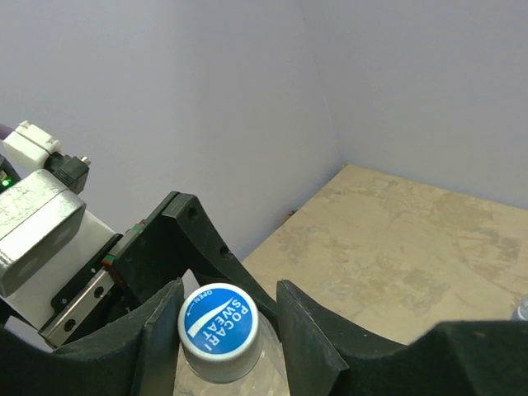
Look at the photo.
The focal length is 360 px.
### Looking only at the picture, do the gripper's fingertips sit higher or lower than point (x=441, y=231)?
lower

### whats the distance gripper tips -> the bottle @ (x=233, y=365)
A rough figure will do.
4cm

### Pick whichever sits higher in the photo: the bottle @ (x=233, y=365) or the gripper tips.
the gripper tips

